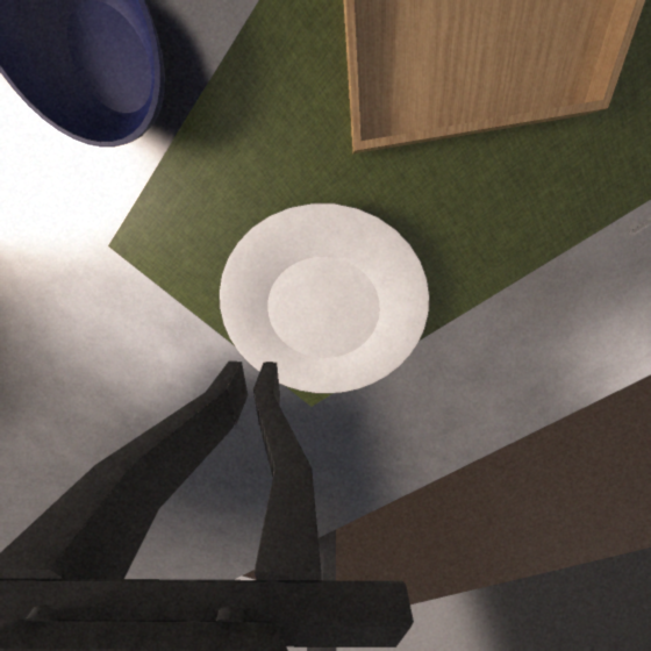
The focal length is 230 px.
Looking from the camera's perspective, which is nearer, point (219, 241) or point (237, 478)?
point (219, 241)

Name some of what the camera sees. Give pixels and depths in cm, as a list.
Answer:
- plate (324, 298): 23.1 cm
- bowl (85, 66): 15.5 cm

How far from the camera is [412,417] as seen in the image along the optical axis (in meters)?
0.319

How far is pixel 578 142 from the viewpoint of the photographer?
0.169m

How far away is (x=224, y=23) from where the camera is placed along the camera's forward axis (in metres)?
0.147

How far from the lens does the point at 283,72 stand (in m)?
0.156

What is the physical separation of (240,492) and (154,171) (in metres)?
0.498

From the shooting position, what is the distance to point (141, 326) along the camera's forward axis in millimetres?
261

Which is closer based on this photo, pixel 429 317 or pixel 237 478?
pixel 429 317

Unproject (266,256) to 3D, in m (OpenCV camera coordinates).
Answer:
(-0.052, -0.061, 0.206)

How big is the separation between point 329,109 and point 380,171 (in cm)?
5.4

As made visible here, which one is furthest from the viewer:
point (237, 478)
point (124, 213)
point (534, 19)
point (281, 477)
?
point (237, 478)

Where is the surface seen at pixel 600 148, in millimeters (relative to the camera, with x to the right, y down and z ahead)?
(199, -128, 170)

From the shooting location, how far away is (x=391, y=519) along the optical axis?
2259 mm

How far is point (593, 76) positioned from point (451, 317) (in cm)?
18.2

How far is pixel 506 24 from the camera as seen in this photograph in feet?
0.461

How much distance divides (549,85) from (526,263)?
0.122 metres

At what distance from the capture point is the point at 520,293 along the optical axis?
0.744ft
